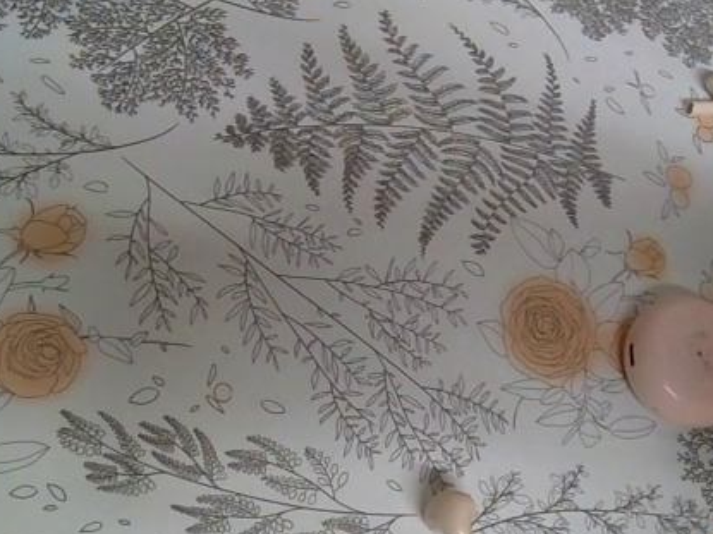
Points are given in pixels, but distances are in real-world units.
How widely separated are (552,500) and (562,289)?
0.079m

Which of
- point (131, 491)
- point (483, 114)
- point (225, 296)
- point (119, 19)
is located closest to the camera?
point (131, 491)

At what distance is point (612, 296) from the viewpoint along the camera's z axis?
0.856ft

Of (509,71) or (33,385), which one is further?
(509,71)

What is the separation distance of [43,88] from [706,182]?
266mm

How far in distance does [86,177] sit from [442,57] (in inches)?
5.70

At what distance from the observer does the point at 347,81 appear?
0.857ft

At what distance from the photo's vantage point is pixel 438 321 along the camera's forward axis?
23.8 centimetres

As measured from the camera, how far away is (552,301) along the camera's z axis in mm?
253

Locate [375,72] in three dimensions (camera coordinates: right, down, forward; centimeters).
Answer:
(0.7, -7.5, 26.6)

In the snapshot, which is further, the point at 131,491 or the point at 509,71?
the point at 509,71

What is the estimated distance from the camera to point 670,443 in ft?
0.809

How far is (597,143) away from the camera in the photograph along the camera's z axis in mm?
284

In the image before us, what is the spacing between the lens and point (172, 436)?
0.666 ft

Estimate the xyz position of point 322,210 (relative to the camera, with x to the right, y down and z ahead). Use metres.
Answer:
(-0.012, -0.020, 0.241)

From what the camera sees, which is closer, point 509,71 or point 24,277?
point 24,277

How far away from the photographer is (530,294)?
25.2cm

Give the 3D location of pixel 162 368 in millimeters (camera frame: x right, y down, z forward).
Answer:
(-61, 32, 209)

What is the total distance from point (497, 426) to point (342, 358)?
0.060 meters

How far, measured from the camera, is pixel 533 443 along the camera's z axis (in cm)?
23.2

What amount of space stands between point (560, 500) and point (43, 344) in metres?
0.179

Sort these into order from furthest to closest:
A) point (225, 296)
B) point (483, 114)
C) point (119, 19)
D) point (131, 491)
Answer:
point (483, 114) → point (119, 19) → point (225, 296) → point (131, 491)

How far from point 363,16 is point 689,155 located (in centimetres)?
15.4
